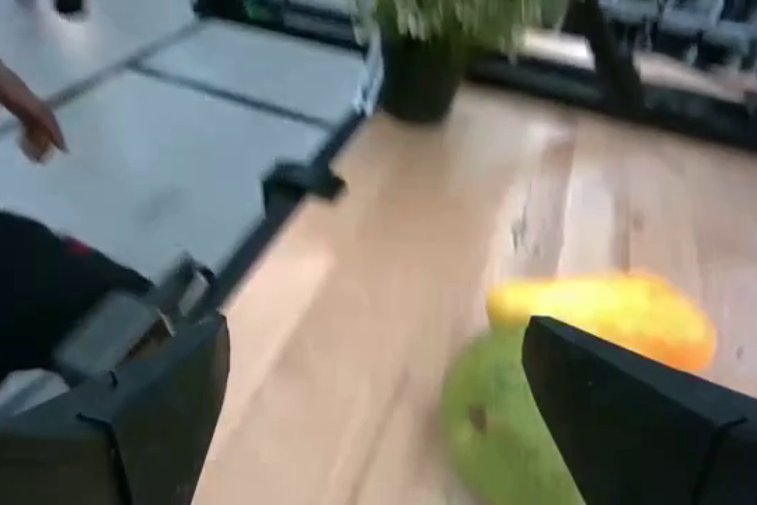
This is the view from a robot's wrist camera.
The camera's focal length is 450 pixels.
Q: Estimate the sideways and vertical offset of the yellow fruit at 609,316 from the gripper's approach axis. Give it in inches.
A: 5 in to the right; 2 in down.
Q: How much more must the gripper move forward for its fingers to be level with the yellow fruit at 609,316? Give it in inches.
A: 4 in.
